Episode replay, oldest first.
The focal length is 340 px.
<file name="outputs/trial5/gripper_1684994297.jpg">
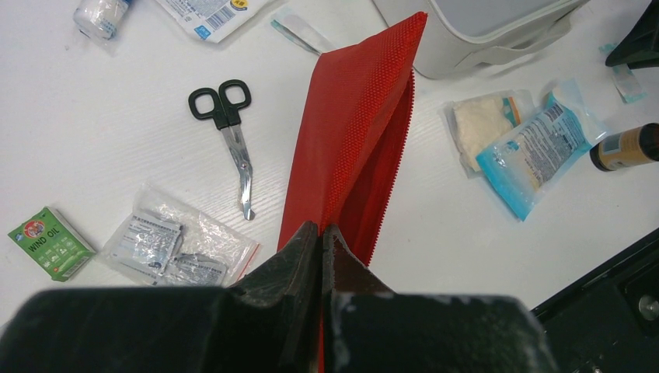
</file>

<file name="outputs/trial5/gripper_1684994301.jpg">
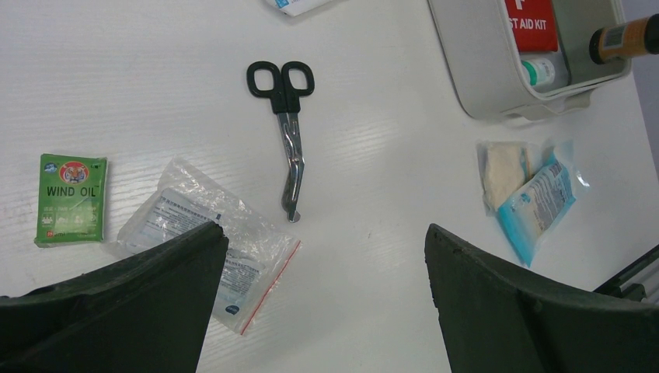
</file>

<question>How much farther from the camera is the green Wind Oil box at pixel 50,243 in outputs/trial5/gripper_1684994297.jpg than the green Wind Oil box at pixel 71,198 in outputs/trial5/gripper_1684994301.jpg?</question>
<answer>7.1 centimeters.</answer>
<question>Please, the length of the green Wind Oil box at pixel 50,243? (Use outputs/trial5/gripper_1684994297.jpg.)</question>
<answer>~5.8 centimeters.</answer>
